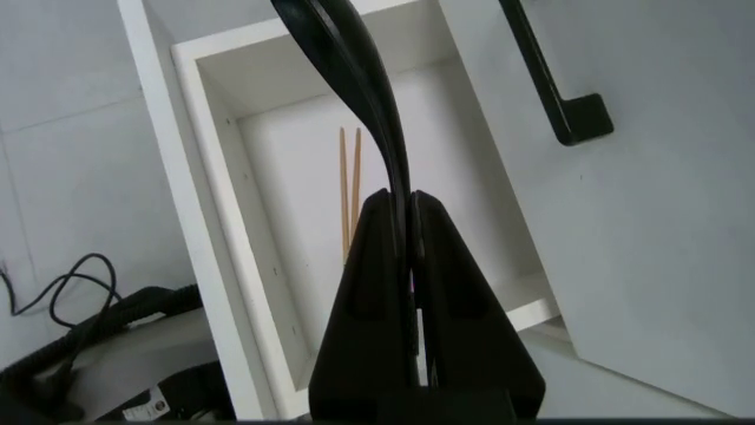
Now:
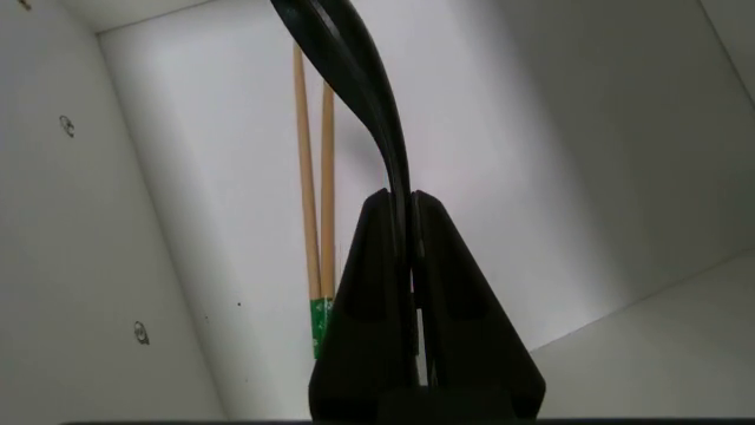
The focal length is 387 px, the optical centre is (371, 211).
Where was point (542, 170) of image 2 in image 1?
[471, 200]
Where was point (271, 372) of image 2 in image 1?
[325, 299]
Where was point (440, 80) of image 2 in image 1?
[418, 150]
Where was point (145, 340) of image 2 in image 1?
[275, 274]
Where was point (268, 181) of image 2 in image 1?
[325, 201]
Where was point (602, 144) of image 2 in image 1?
[504, 187]
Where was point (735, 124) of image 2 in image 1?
hidden
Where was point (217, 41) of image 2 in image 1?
[300, 125]
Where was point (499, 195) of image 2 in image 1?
[447, 212]
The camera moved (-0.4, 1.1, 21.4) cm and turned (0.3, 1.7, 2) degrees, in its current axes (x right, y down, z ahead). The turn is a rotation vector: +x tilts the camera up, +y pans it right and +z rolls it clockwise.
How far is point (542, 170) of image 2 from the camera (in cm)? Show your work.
Match in image 1: (471, 200)
Lens distortion: small
With the camera's turn undone = (471, 200) rotated by (-0.3, -1.7, -2) degrees = (458, 199)
Parallax in x = 458 - 542 = -84 px
Pixels from centre = 458 - 371 = 87 px
Depth = (focal length * move right - pixels from centre * move ahead) / parallax = (387 * (-0.4) - 87 * 21.4) / (-84) = (-154.8 - 1861.8) / (-84) = -2016.6 / (-84) = 24.0 cm
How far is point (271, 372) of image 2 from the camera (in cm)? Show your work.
Match in image 1: (325, 299)
Lens distortion: small
With the camera's turn undone = (325, 299) rotated by (-0.3, -1.7, -2) degrees = (316, 303)
Parallax in y = 303 - 372 = -69 px
Pixels from centre = 303 - 211 = 92 px
Depth = (focal length * move down - pixels from centre * move ahead) / parallax = (387 * 1.1 - 92 * 21.4) / (-69) = (425.7 - 1968.8) / (-69) = -1543.1 / (-69) = 22.4 cm
